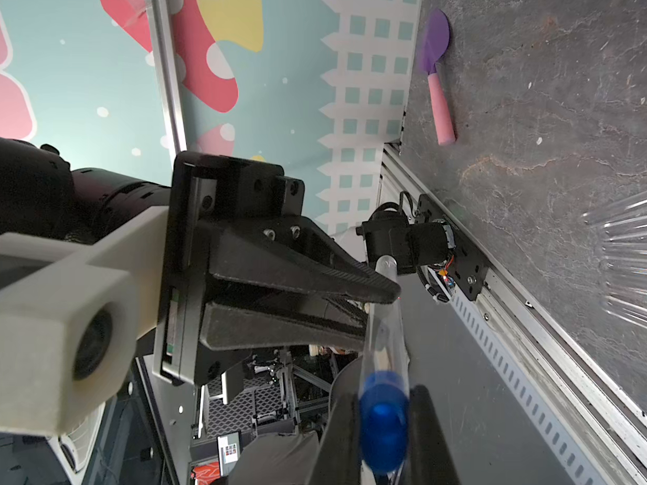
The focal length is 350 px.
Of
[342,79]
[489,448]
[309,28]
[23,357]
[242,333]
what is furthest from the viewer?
[342,79]

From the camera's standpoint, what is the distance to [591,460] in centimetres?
32.0

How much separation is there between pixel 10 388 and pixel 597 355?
15.51 inches

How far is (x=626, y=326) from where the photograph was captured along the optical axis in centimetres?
27.1

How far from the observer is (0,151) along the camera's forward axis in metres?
0.170

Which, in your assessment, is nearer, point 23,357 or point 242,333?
point 23,357

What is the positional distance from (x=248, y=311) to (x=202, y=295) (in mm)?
21

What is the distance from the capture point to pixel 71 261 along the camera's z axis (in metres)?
0.114

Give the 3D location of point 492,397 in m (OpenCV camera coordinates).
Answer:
(0.235, 0.200, 0.468)

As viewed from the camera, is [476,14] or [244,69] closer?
[476,14]

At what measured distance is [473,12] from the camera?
16.98 inches

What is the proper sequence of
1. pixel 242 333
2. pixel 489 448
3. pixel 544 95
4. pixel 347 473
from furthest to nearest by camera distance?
pixel 489 448
pixel 544 95
pixel 242 333
pixel 347 473

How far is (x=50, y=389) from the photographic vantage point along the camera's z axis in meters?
0.095

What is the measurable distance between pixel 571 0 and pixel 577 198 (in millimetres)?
176

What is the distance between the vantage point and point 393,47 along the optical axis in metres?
0.671

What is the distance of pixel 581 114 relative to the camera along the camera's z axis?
0.952 ft

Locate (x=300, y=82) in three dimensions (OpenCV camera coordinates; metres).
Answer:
(-0.040, -0.287, 0.674)

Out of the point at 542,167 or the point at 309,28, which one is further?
the point at 309,28

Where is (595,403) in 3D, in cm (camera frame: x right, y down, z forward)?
(26.3, 14.6, 31.1)

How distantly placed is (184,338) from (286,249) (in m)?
0.060

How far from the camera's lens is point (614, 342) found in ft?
0.929

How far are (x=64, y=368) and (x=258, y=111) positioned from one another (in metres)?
0.652

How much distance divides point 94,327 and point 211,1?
0.628 metres
